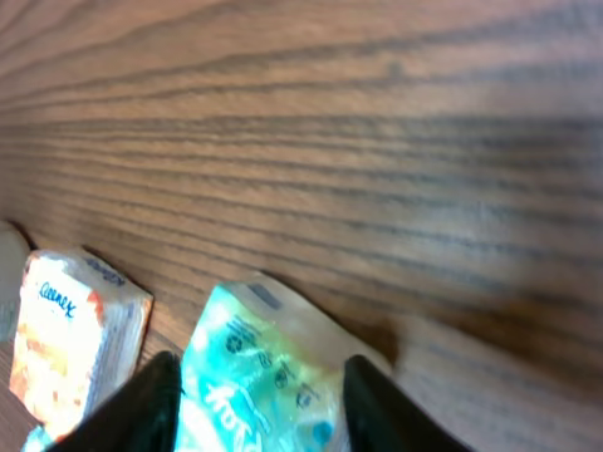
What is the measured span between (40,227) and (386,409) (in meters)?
0.203

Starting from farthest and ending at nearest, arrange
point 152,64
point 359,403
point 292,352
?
point 152,64, point 292,352, point 359,403

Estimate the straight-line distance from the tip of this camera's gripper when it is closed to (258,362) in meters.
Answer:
0.014

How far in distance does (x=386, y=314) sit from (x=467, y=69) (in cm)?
6.9

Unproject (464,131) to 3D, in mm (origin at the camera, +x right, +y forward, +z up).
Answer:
(42, 109, 24)

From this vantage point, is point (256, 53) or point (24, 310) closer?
point (256, 53)

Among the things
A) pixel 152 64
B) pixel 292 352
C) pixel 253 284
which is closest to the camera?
pixel 292 352

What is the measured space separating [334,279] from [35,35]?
7.65 inches

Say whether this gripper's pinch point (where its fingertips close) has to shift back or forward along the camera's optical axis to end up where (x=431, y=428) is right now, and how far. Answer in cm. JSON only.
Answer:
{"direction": "back", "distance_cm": 3.2}

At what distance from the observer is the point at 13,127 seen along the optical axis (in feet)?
0.684

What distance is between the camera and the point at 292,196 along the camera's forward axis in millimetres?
133

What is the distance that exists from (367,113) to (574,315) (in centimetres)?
7.2

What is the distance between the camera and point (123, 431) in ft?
0.191

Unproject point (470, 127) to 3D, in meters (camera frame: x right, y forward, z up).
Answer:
(0.043, 0.108, 0.025)

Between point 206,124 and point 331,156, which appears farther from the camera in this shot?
point 206,124

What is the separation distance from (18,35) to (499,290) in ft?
0.818

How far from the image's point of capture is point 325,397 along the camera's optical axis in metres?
0.103

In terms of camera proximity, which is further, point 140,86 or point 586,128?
point 140,86

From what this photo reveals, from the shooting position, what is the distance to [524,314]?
4.16 inches

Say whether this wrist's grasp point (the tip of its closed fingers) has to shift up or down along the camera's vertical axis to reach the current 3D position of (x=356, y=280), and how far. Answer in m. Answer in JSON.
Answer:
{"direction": "up", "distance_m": 0.018}

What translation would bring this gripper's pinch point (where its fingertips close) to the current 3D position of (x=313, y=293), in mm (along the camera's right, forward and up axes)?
(12, 37, 13)

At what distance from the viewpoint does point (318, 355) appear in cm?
11.0

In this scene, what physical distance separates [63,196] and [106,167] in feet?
0.118

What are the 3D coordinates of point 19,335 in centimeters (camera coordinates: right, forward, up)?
(-12.4, 16.7, -4.8)

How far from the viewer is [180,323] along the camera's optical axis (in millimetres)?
160

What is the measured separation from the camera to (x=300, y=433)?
0.333 ft

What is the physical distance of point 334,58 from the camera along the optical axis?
0.404 feet
